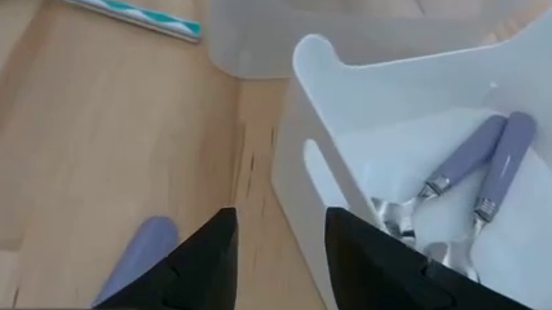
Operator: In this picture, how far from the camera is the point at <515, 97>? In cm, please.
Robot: 28.0 cm
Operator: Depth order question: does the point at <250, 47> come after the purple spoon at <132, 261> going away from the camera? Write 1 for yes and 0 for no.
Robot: 1
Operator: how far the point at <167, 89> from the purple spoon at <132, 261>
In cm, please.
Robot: 10.8 cm
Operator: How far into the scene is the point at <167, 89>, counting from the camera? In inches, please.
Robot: 9.8 in
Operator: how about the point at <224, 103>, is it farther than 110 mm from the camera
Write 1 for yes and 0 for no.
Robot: 1
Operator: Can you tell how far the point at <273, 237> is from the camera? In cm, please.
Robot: 21.1 cm
